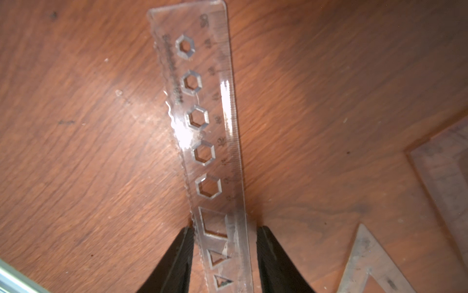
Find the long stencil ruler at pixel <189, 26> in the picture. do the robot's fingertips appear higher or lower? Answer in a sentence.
In the picture, the robot's fingertips appear lower than the long stencil ruler at pixel <189, 26>.
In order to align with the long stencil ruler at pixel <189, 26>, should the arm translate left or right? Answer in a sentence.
With respect to the fingers, the long stencil ruler at pixel <189, 26> is located on the left.
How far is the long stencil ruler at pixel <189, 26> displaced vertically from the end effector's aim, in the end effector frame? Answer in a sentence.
From the hand camera's perspective, the long stencil ruler at pixel <189, 26> is offset from the gripper centerline by 9.8 cm up.
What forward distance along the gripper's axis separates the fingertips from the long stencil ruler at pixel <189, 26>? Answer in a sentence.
The forward distance from the fingertips along the approach axis to the long stencil ruler at pixel <189, 26> is 1.8 cm.
